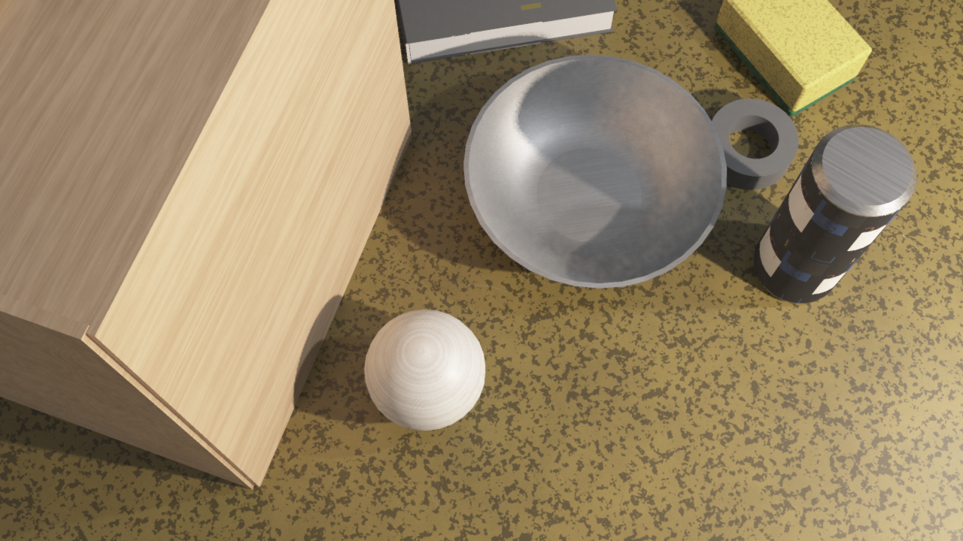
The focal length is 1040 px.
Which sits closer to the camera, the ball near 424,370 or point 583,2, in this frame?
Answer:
ball near 424,370
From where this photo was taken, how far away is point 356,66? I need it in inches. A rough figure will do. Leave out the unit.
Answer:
21
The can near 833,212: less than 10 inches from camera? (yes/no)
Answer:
No
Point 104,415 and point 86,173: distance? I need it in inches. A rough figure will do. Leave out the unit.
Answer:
8
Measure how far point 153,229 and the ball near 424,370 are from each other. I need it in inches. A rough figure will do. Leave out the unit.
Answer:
9
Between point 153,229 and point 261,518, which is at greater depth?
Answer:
point 261,518
